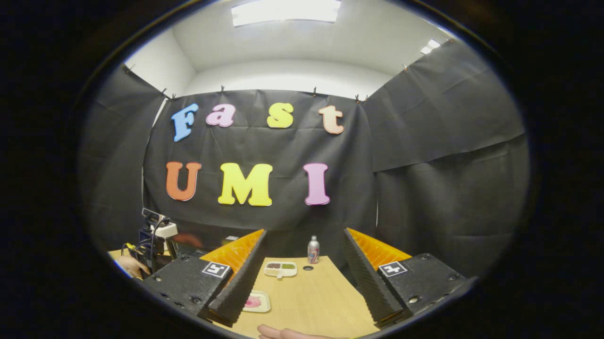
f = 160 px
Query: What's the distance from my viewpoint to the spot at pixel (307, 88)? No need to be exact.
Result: The camera is 1.12 meters from the spot at pixel (307, 88).
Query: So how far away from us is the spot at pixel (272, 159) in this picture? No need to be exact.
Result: The camera is 0.97 meters from the spot at pixel (272, 159).
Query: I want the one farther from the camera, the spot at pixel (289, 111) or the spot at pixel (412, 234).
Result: The farther one is the spot at pixel (289, 111).
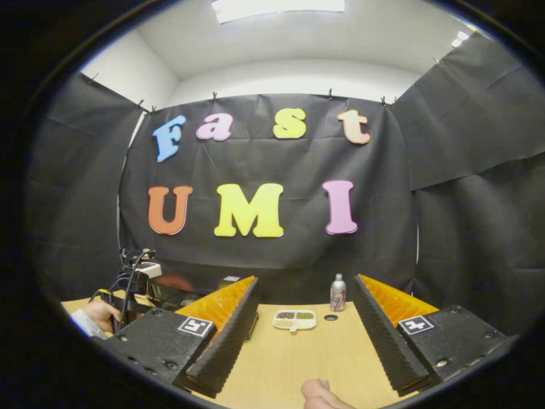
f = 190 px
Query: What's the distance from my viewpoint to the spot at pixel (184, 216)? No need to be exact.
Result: The camera is 0.93 meters from the spot at pixel (184, 216).
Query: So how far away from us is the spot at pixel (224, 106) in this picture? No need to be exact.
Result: The camera is 1.03 meters from the spot at pixel (224, 106).
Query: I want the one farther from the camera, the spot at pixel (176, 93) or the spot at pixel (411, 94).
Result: The farther one is the spot at pixel (176, 93).
